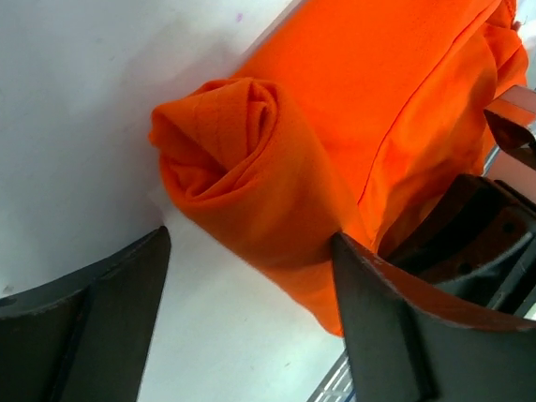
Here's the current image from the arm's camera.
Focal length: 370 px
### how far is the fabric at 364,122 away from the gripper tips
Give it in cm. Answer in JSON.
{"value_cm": 8.2}

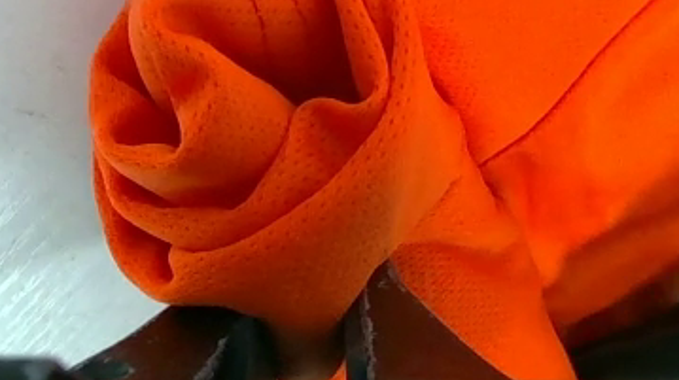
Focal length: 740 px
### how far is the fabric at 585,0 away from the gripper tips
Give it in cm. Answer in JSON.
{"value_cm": 7.2}

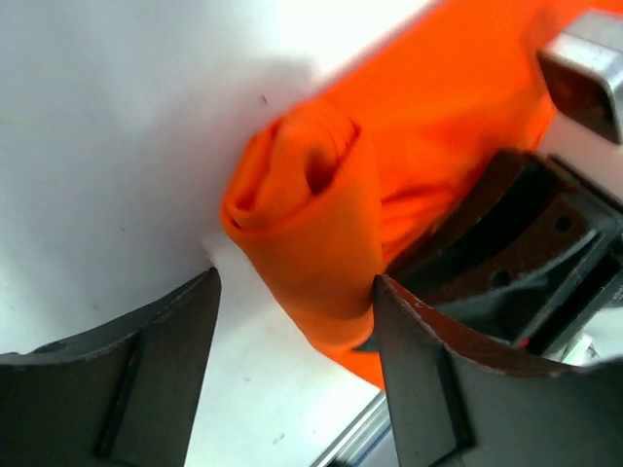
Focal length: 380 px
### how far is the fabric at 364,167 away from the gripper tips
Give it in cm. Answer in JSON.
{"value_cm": 5.2}

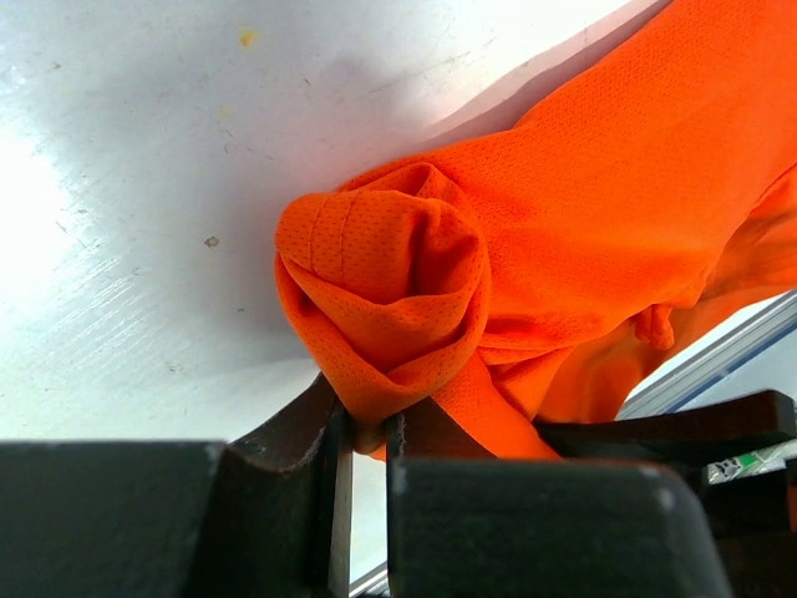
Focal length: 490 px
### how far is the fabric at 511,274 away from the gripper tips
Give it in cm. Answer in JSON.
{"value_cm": 4.7}

